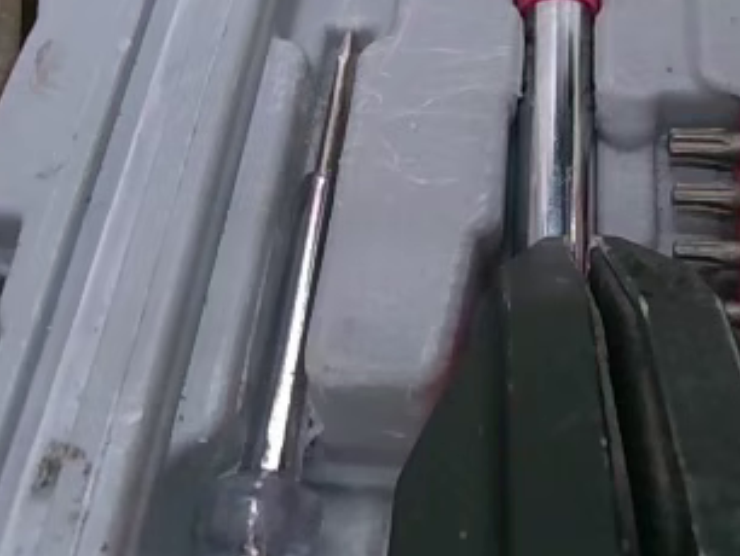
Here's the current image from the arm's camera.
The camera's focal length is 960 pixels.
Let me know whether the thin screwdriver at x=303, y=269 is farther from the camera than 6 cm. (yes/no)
yes
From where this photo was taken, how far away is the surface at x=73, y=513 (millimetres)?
97
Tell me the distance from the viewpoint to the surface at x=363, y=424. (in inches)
4.1
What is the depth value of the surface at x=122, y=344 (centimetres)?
10.4
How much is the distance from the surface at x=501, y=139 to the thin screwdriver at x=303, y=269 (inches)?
1.1
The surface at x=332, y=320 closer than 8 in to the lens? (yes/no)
yes
